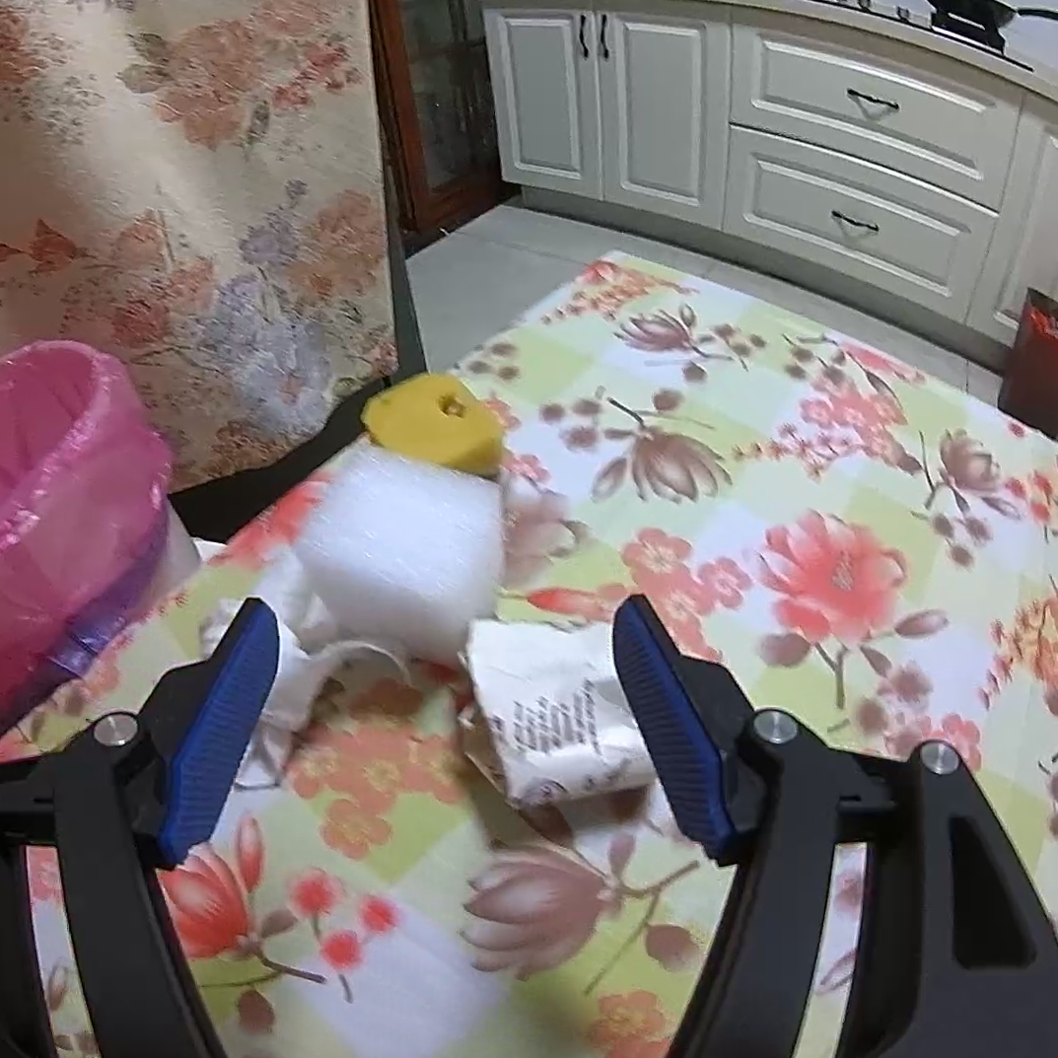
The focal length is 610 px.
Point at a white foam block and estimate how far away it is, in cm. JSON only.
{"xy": [401, 548], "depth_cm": 20.1}
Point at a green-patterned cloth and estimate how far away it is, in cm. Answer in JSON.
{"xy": [900, 566], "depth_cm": 22.4}
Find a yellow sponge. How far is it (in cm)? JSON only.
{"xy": [429, 419], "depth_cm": 29.5}
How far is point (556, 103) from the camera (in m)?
1.541
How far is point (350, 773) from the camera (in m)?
0.208
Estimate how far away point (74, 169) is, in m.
0.325
